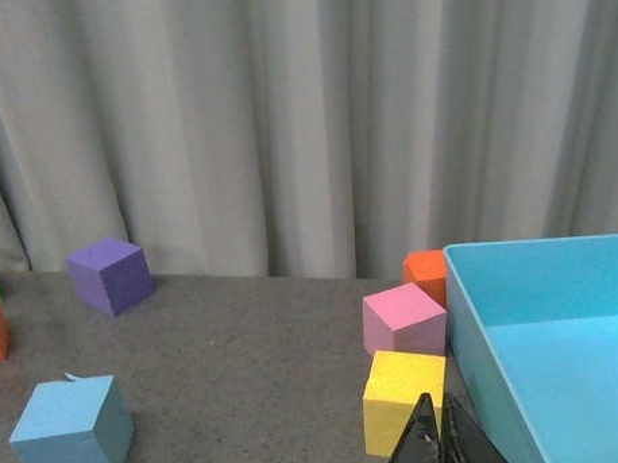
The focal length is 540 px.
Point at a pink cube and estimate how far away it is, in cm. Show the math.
Location: (402, 320)
Edge pixels: (363, 318), (445, 318)
Apparent size = 445 - 363 = 82 px
True size ≈ 7.8 cm
Distance = focal length · true size / apparent size = 540 · 7.8 / 82 = 51.4 cm
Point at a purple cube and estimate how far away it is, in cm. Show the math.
Location: (112, 280)
Edge pixels: (78, 291), (145, 261)
Apparent size = √((145 - 78)² + (291 - 261)²) = 73 px
True size ≈ 8.0 cm
Distance = focal length · true size / apparent size = 540 · 8.0 / 73 = 59.2 cm
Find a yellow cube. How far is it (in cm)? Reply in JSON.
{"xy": [402, 375], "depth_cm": 41.0}
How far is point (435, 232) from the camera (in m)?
0.65
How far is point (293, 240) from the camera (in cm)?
66.6
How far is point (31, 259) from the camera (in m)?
0.69
